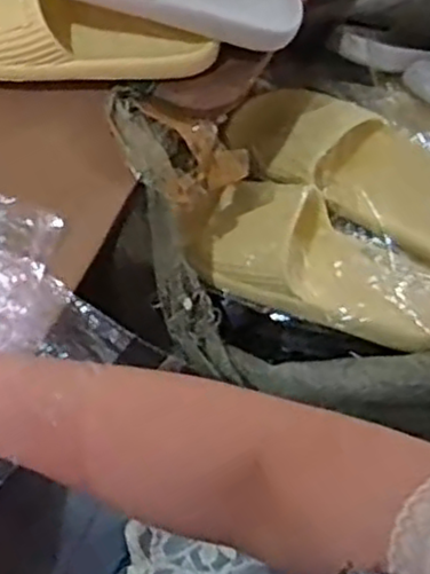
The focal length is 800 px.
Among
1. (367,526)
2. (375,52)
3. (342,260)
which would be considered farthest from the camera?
(375,52)

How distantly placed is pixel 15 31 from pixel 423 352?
40.8 centimetres

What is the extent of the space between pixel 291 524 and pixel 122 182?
26.7cm

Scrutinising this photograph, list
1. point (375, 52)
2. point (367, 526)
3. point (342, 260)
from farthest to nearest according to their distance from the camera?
point (375, 52), point (342, 260), point (367, 526)

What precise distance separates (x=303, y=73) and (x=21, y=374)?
19.37 inches

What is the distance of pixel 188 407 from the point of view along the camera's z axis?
1.508 ft

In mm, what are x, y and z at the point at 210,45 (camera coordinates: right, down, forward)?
(-2, -190, 615)

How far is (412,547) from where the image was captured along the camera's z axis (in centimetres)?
36.0

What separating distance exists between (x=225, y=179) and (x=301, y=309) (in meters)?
0.13

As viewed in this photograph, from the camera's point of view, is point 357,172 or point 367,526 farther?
point 357,172

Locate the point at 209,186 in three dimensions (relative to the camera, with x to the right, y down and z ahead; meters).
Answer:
(-0.004, -0.081, 0.640)

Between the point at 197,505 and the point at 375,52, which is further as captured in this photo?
the point at 375,52

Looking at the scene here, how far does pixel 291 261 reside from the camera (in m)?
0.69

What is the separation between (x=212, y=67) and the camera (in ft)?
2.05

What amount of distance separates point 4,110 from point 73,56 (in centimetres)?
7.0

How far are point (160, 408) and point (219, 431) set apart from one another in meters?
0.03

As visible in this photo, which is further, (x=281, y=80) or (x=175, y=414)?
(x=281, y=80)

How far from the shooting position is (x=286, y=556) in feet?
1.46

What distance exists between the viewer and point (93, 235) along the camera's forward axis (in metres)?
0.56

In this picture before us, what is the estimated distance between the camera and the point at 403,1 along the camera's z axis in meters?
0.80

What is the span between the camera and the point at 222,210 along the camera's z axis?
2.354ft

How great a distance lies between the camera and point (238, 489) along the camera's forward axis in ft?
1.49

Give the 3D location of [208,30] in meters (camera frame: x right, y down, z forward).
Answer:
(-0.004, -0.202, 0.613)
